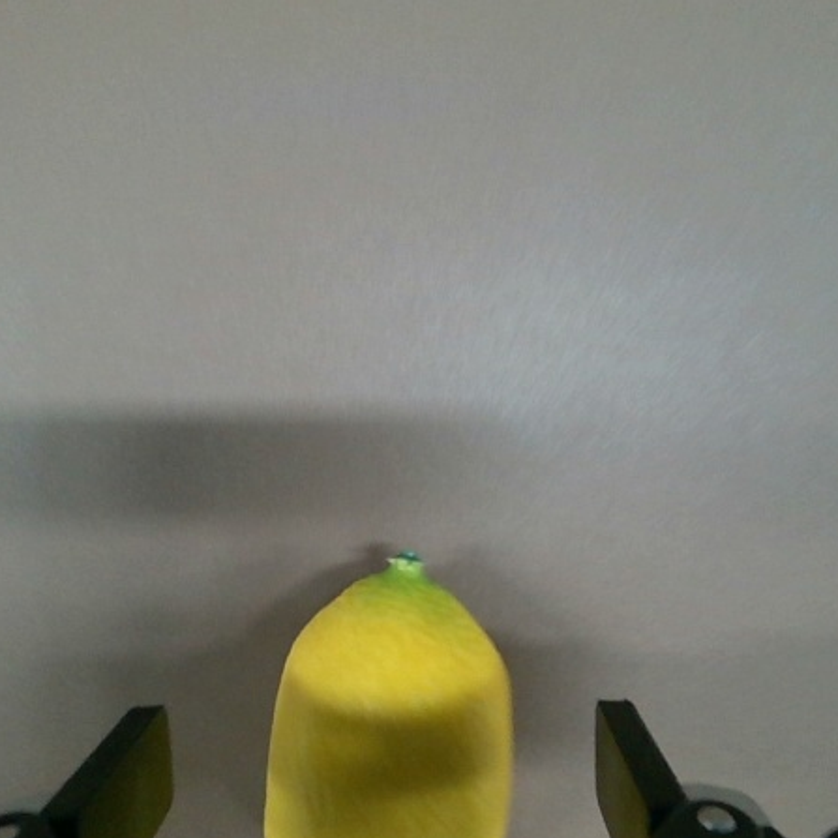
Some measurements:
Q1. Report the depth value at the lemon located at (387, 782). A rough figure will do.
A1. Maybe 0.14 metres.

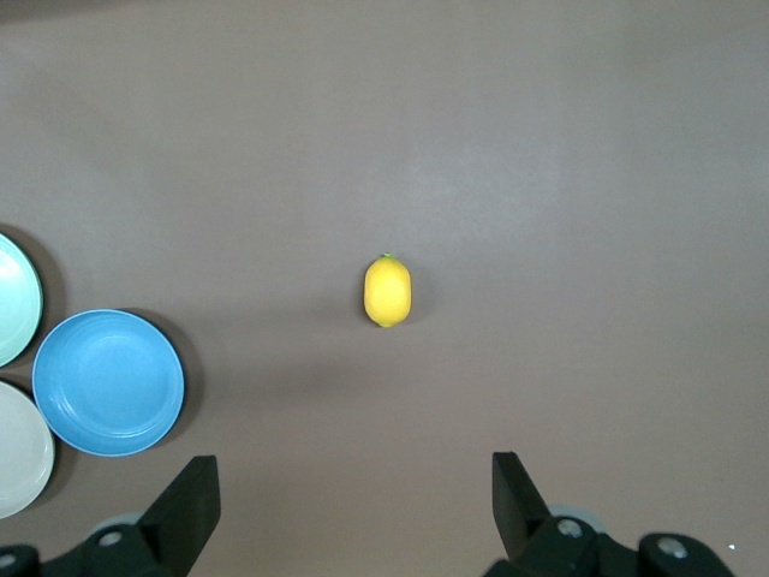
Q2. Report the depth value at the lemon located at (388, 279). A rough figure will do.
A2. Maybe 0.55 metres.

